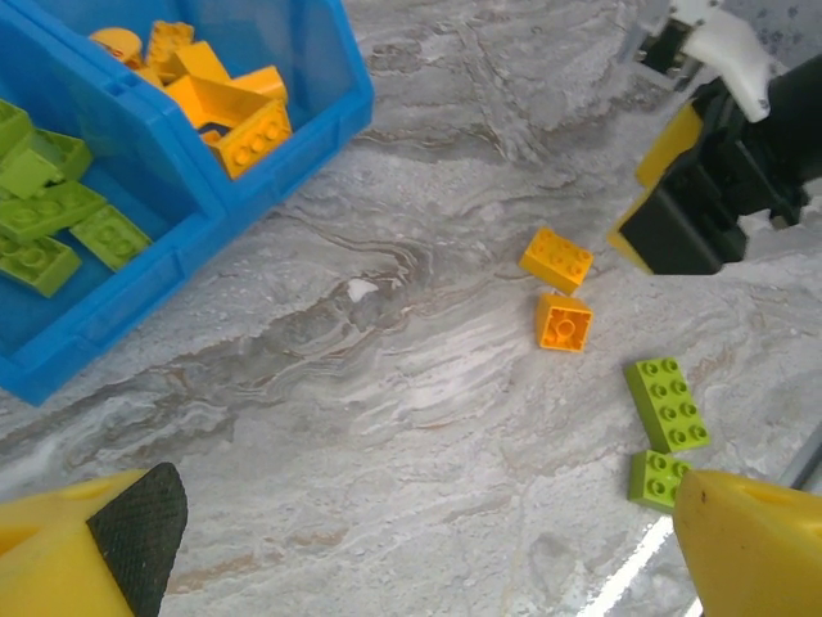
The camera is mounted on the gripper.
I want a half-size crop that includes the green brick located at column 669, row 411. Which half do I discard, left or right?
left
Which side edge of the image is the green brick located at column 669, row 411 not close to, right or left?
left
